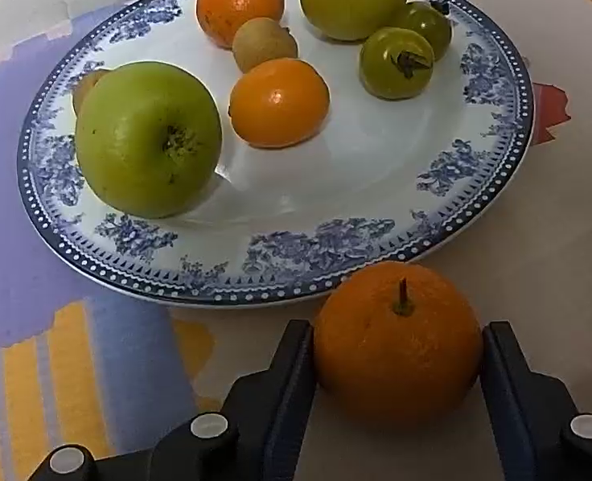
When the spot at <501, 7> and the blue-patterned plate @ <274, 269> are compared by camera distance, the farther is the spot at <501, 7>.
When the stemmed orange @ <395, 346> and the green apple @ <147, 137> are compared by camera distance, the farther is the green apple.
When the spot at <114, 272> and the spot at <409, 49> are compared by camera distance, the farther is the spot at <409, 49>.
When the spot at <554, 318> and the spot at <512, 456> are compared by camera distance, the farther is the spot at <554, 318>.
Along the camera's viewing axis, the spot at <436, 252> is 14.9 cm out.
